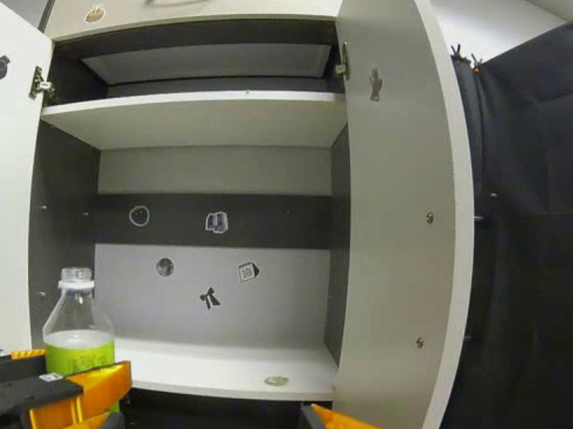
Not the pixel distance, the real one: how far is point (133, 252) from point (375, 230)?
[A] 7 centimeters
[B] 50 centimeters
[C] 26 centimeters
[D] 13 centimeters
Answer: B
Not the pixel distance, the real one: how far is point (47, 183) from point (321, 28)?
[A] 28 centimeters
[B] 53 centimeters
Answer: B
Not the pixel distance, the real one: how far is point (179, 241) from point (514, 258)?
[A] 25 centimeters
[B] 49 centimeters
[C] 95 centimeters
Answer: C
Depth difference? point (514, 258) vs. point (375, 230).
[A] 59 centimeters
[B] 30 centimeters
Answer: A
What is the depth separation between point (321, 28) and point (133, 252), the farther of the two?
[A] 8 centimeters
[B] 13 centimeters
Answer: B
does point (47, 183) sit closer to the lens than point (179, 241) does
[A] Yes
[B] No
Answer: A
Say the depth of point (343, 288).
[A] 58 centimeters
[B] 33 centimeters
Answer: A
